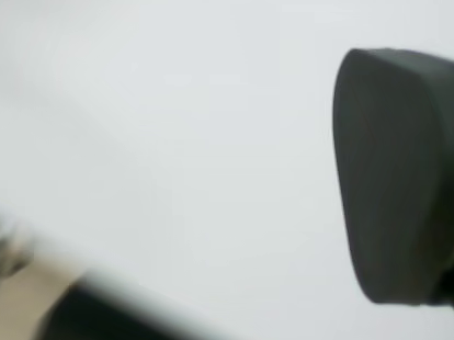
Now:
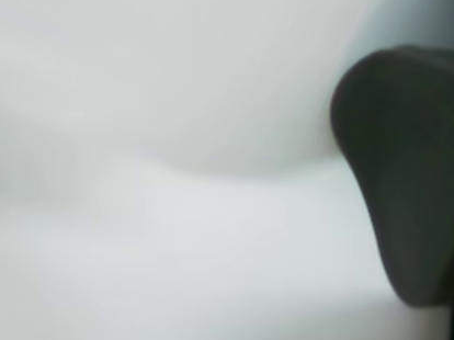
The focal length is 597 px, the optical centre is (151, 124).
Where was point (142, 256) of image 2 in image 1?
out of view
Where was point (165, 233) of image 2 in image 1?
out of view
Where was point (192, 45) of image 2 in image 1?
out of view
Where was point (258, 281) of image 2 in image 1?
out of view
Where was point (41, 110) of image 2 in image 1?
out of view
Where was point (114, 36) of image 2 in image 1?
out of view
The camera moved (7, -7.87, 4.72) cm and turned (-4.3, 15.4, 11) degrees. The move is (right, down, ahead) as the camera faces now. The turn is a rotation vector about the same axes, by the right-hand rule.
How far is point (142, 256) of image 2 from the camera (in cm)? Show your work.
In image 1: out of view, so can't triangulate
Estimated depth: about 12.7 cm
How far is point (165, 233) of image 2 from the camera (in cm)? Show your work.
In image 1: out of view, so can't triangulate
Estimated depth: about 12.5 cm
